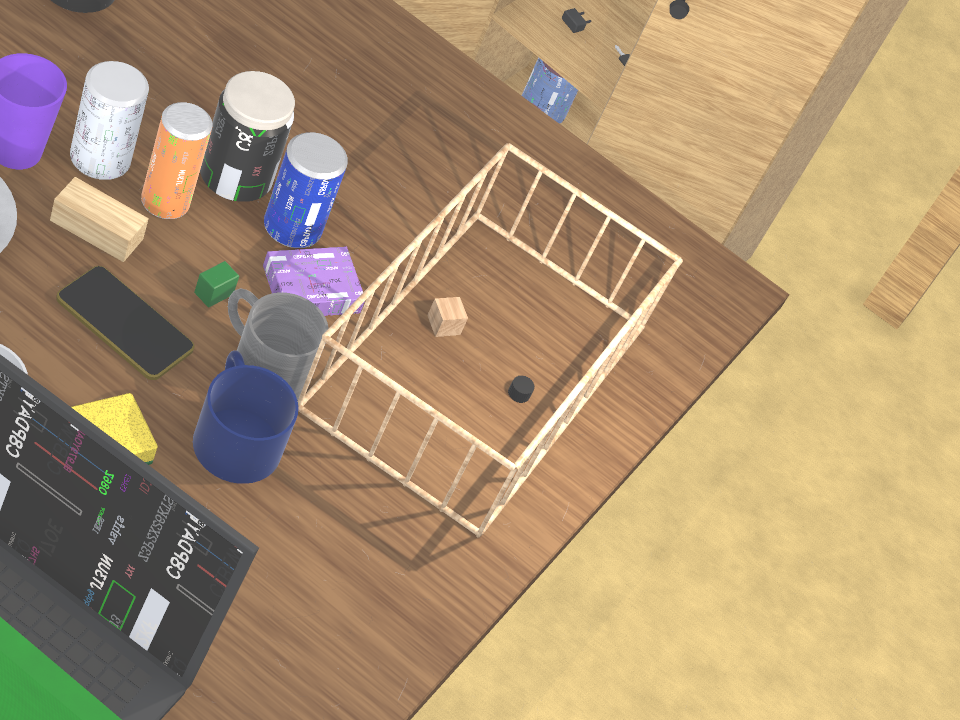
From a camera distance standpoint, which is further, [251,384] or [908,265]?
[908,265]

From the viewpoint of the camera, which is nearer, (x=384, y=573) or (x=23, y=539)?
(x=23, y=539)

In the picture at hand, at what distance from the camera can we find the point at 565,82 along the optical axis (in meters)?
3.352

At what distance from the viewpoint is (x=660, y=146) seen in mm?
3018

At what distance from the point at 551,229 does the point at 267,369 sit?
0.479 m

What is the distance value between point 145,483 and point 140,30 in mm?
786

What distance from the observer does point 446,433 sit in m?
2.163

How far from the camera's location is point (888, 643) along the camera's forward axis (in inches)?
118.10

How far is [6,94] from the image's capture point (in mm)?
2191

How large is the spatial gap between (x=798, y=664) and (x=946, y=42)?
1501 millimetres

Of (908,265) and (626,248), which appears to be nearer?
(626,248)

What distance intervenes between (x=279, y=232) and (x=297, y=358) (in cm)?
23.1

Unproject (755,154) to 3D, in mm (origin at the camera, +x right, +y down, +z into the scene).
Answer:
(398, -297, 2987)

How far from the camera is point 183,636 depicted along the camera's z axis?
6.064ft

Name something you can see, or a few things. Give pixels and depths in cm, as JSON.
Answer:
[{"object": "mug", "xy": [244, 422], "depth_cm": 208.9}, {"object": "block", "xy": [447, 316], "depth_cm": 222.2}]

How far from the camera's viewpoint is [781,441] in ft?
10.426

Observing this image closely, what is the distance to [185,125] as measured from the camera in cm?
213.3

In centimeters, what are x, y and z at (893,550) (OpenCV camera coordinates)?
(62.3, 28.7, 311.1)
